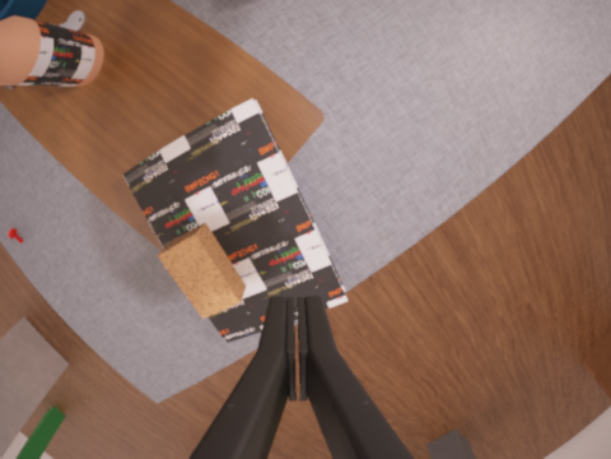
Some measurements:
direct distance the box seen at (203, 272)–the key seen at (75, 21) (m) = 0.287
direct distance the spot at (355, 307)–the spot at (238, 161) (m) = 1.198
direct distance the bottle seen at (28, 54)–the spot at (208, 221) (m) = 0.205
